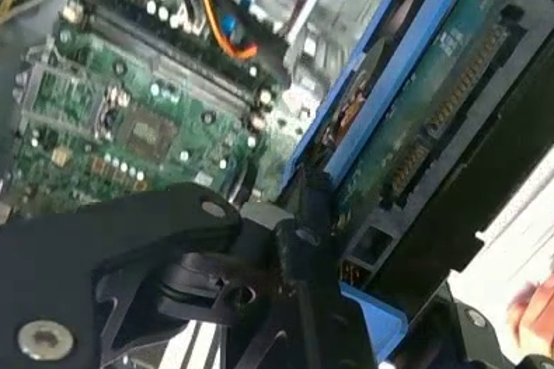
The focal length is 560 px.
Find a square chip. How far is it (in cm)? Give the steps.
Location: (147, 132)
Edge pixels: (123, 123), (170, 145)
Size in the image = √((170 − 123)² + (145 − 123)²) = 52 px
True size ≈ 4.0 cm
Depth = focal length × true size ÷ size in the image = 560 × 4.0 ÷ 52 = 43.1 cm
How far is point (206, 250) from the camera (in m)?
0.108
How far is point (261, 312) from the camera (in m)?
0.110
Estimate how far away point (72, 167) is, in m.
0.467
